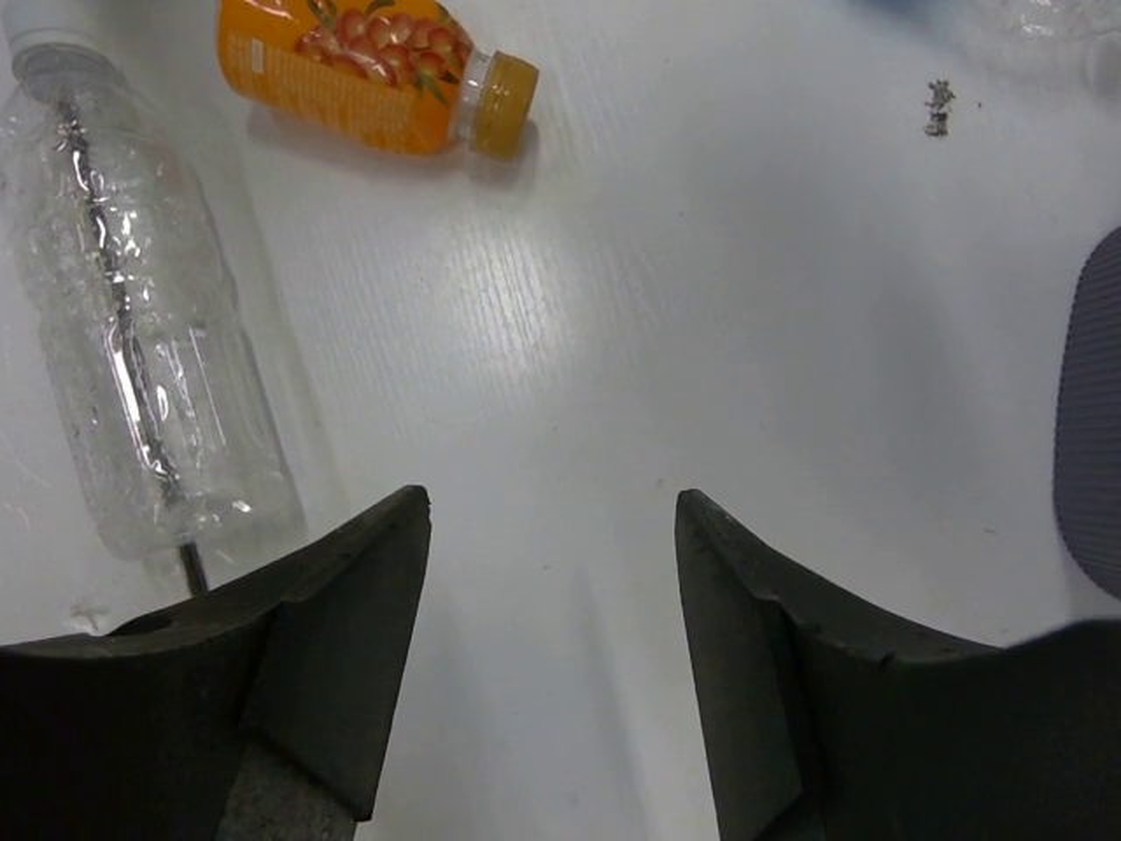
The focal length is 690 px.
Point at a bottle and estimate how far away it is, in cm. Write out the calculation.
Position in the image: (391, 74)
Edges: (221, 64), (536, 84)
Size in pixels = sqrt((536 - 221)^2 + (84 - 64)^2) = 316 px
True size: about 11.9 cm
Distance from the camera = focal length * true size / size in pixels = 690 * 11.9 / 316 = 26.0 cm
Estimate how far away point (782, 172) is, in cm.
32.1
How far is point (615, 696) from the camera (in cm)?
29.6
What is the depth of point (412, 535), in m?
0.137
